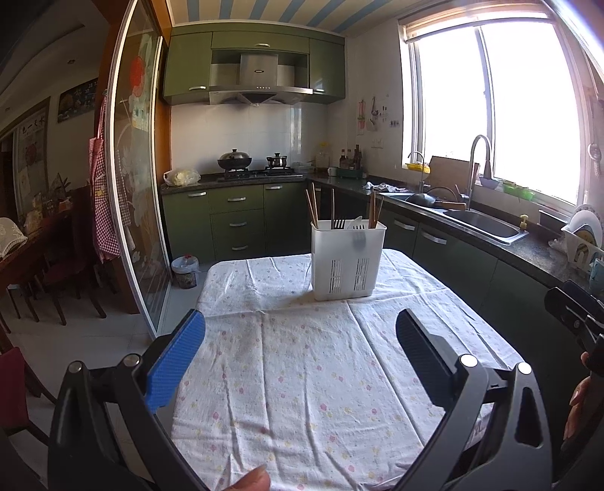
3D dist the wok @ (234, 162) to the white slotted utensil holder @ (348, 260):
1778 mm
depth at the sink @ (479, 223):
948 mm
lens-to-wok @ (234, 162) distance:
1902 mm
